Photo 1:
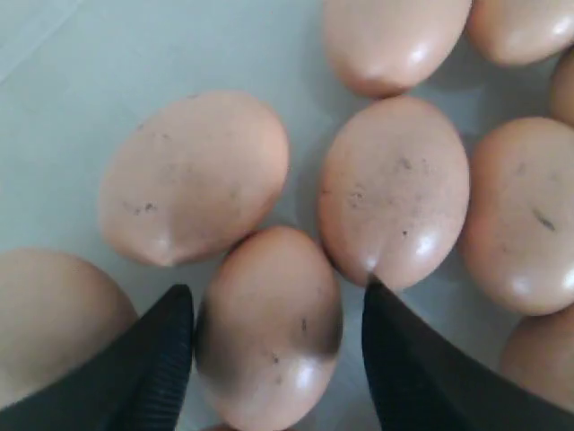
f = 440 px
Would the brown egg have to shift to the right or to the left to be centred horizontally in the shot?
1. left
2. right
2
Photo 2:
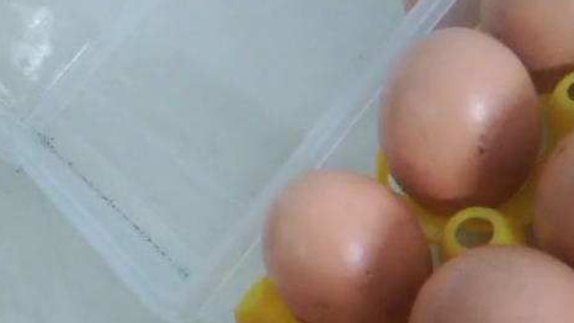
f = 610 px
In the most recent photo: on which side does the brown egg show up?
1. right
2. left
1
